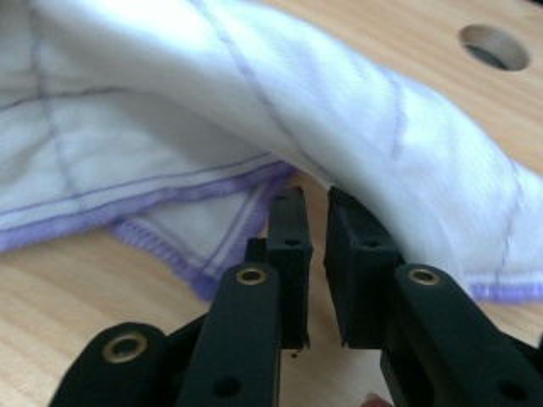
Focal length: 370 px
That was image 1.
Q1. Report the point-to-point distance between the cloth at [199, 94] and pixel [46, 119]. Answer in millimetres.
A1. 81

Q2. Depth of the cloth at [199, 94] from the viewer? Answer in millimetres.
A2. 91

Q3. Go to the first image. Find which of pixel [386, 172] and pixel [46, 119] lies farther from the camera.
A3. pixel [46, 119]

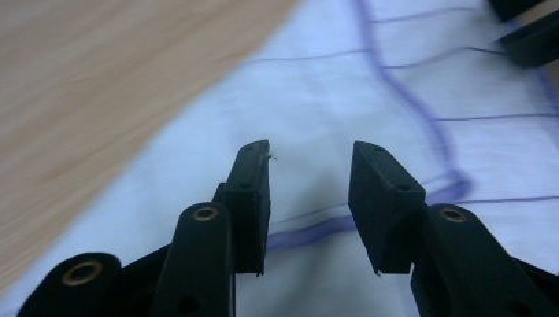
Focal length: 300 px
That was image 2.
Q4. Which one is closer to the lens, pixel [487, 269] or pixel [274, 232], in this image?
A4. pixel [487, 269]

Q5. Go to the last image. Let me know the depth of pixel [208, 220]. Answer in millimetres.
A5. 70

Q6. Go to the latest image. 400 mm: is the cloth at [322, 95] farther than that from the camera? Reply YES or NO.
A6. NO

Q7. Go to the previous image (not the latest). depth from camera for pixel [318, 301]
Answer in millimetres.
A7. 136

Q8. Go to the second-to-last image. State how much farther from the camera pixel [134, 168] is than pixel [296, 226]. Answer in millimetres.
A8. 58

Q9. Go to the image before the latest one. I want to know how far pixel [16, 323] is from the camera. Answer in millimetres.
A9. 123

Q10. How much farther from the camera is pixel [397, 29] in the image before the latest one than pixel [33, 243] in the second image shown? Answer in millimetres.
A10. 100

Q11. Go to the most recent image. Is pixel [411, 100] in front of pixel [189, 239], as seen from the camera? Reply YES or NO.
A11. NO

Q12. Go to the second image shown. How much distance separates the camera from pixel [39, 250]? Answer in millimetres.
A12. 142

